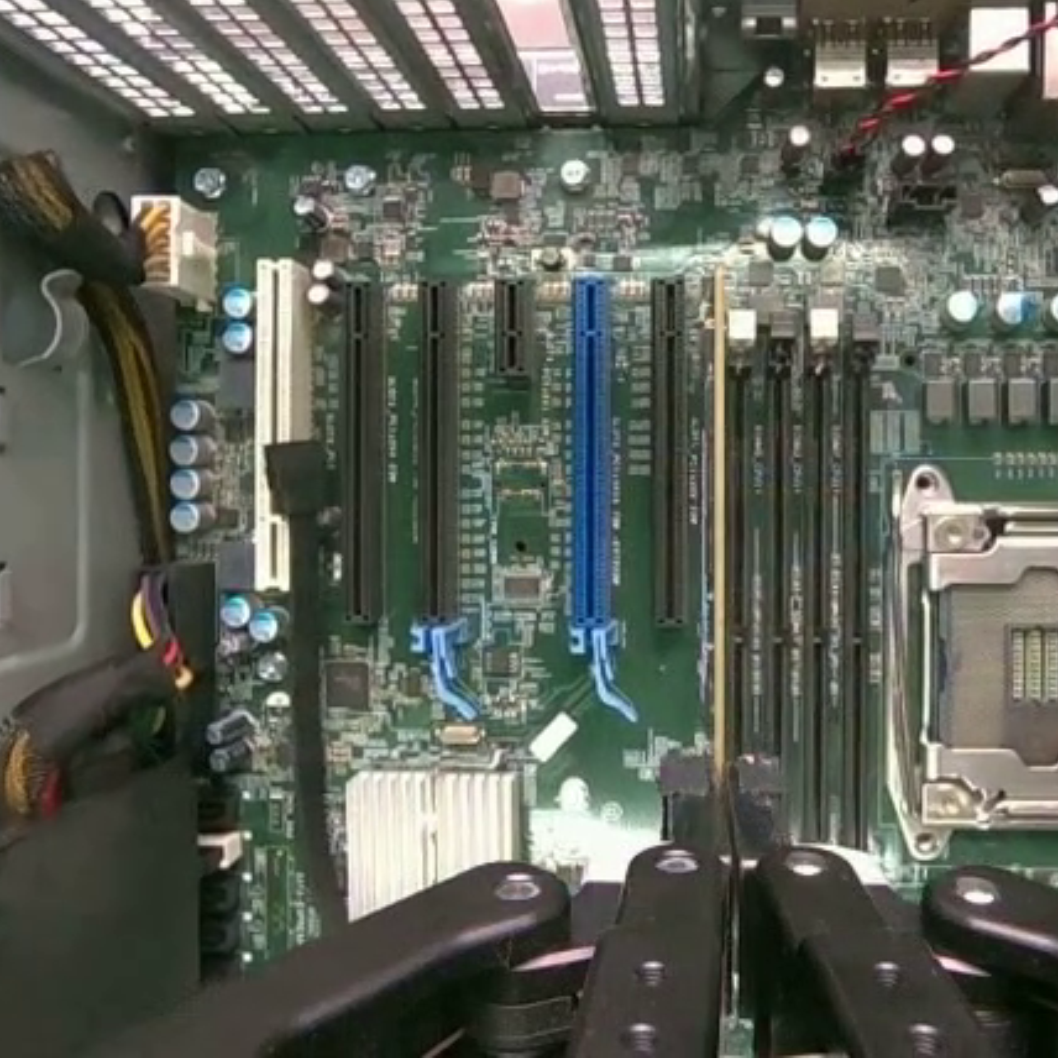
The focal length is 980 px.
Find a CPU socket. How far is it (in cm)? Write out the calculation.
Location: (1036, 619)
Endpoints: (1035, 506), (1040, 830)
Apparent size = √((1040 - 1035)² + (830 - 506)²) = 324 px
Physical size ≈ 8.4 cm
Depth = focal length · physical size / apparent size = 980 · 8.4 / 324 = 25.4 cm
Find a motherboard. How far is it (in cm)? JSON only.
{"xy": [750, 438], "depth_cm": 25.6}
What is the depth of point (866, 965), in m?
0.085
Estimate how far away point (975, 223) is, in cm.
25.5
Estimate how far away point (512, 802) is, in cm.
25.4
